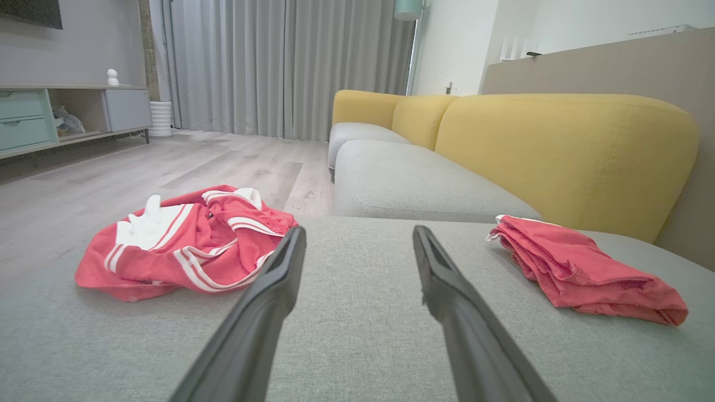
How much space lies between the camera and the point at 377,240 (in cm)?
40.7

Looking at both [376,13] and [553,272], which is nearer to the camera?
[553,272]

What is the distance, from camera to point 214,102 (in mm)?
3343

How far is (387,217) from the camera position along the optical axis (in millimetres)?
690

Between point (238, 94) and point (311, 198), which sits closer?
point (311, 198)

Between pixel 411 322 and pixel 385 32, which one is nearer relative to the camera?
pixel 411 322

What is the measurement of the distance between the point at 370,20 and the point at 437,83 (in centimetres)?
140.4

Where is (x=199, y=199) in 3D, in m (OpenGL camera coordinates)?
(-0.239, 0.020, -0.409)

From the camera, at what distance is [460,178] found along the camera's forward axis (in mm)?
910

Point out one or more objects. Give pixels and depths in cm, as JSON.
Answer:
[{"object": "yellow-backed grey sofa", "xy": [403, 184], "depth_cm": 78.7}]

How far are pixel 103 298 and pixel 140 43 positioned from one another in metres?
3.60

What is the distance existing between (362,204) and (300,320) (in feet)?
1.56

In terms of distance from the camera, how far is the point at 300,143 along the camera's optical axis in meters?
3.35

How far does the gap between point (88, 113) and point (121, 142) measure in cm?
54.4

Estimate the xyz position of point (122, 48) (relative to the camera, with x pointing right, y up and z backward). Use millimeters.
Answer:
(-2204, 1545, -2443)

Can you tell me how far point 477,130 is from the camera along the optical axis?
123.9 cm

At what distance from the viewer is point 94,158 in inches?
75.14

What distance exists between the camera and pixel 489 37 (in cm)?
171.8
